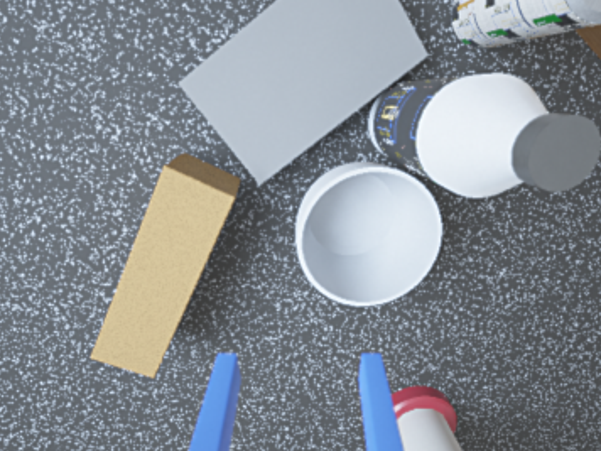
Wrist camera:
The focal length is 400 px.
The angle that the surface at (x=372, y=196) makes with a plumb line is 90 deg.
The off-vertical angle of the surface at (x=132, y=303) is 90 deg.
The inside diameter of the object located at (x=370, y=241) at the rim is 102 millimeters.
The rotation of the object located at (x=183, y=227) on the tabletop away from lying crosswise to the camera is 64 deg.
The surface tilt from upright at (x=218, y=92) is 90 deg.
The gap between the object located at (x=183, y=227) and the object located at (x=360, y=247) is 48 millimeters.
